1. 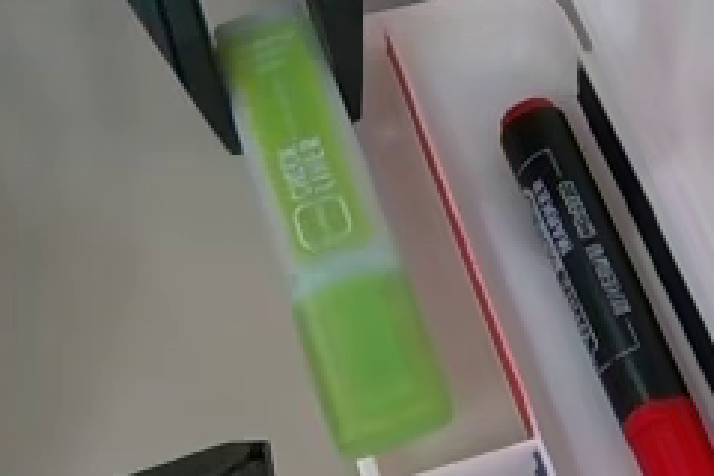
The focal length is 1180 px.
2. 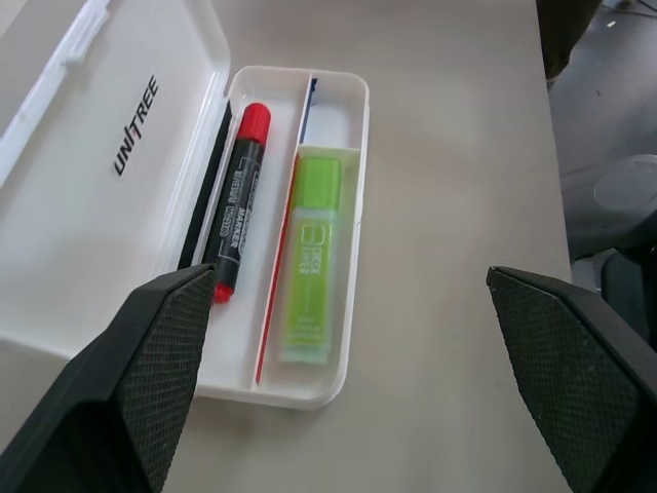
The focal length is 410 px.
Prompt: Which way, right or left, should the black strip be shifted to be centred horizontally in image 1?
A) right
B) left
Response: B

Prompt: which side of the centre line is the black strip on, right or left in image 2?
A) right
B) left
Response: B

